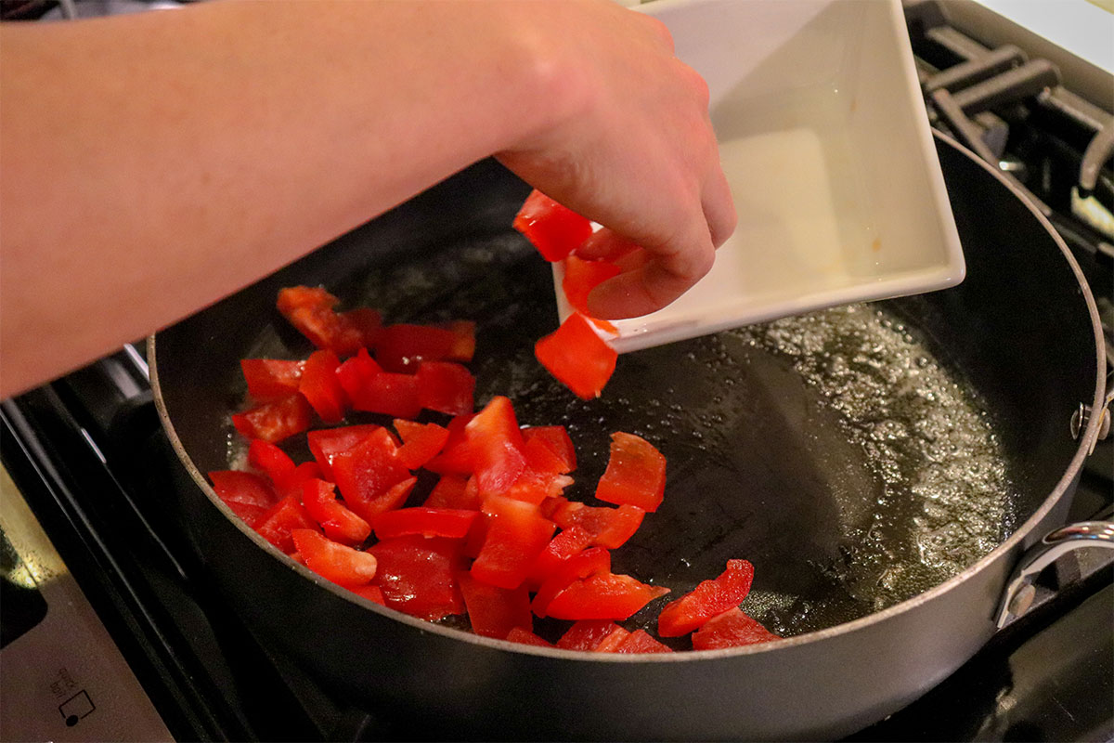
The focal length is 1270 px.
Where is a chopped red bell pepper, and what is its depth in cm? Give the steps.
Location: (602, 597)
Edges: (546, 607), (668, 590)
Span in the image = sqrt((668 - 546)^2 + (607 - 590)^2) = 123 px
True span ≈ 4.2 cm
Depth = focal length * true span / span in the image = 1270 * 4.2 / 123 = 43.4 cm
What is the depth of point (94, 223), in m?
0.273
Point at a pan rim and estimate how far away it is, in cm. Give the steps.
Location: (769, 645)
Edges: (267, 552), (1096, 437)
Span in the image = sqrt((1096 - 267)^2 + (552 - 437)^2) = 837 px
True span ≈ 24.1 cm
Depth = focal length * true span / span in the image = 1270 * 24.1 / 837 = 36.6 cm
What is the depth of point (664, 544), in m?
0.465
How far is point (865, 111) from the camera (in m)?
0.496
